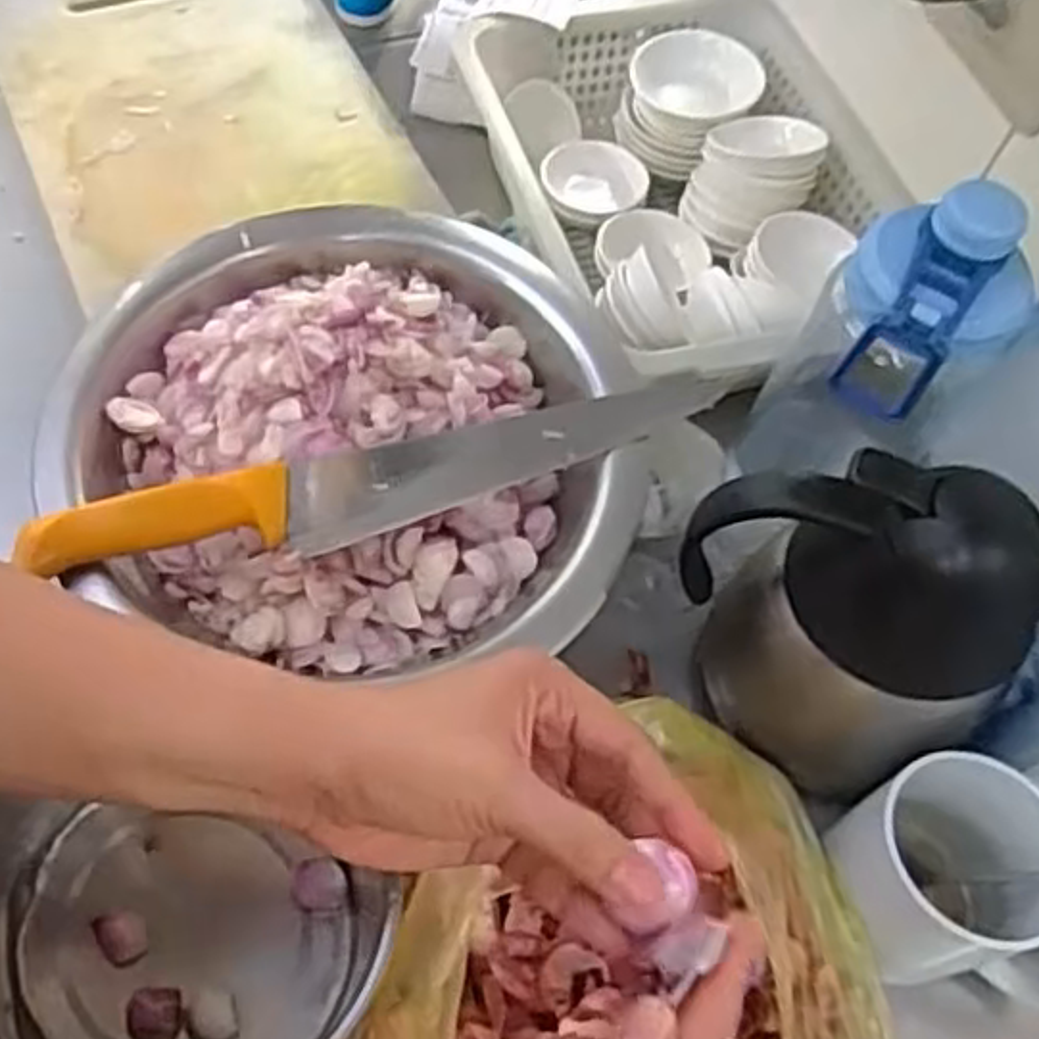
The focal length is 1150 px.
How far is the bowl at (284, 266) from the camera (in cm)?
63.3
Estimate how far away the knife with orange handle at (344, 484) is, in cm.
58.1
